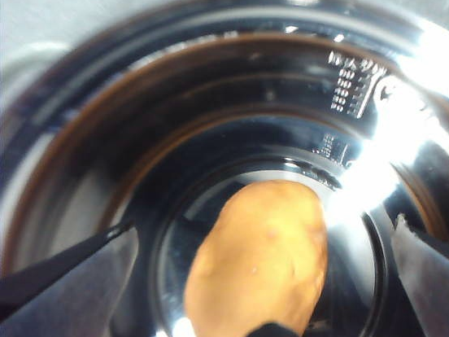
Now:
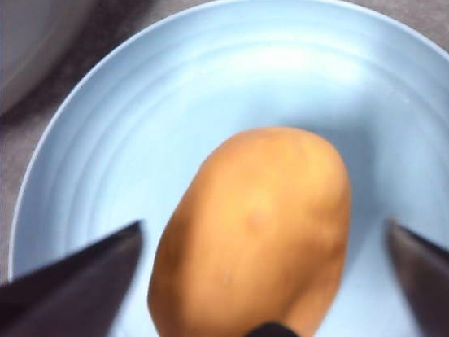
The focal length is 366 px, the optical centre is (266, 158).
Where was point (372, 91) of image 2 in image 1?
out of view
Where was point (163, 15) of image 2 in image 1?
out of view
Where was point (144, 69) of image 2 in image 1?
out of view
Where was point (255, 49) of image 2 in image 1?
out of view
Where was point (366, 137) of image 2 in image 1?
out of view
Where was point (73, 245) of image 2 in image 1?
out of view
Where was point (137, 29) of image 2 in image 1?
out of view
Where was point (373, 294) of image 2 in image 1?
out of view
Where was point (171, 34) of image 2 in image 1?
out of view
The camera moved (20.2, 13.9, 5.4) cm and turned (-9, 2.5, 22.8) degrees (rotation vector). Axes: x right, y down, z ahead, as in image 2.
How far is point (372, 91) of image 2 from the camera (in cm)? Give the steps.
Same point in image 1: out of view, so can't triangulate
Depth by eye ≈ 15.9 cm
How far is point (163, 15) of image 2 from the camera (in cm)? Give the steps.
Same point in image 1: out of view, so can't triangulate
Depth by eye ≈ 18.5 cm
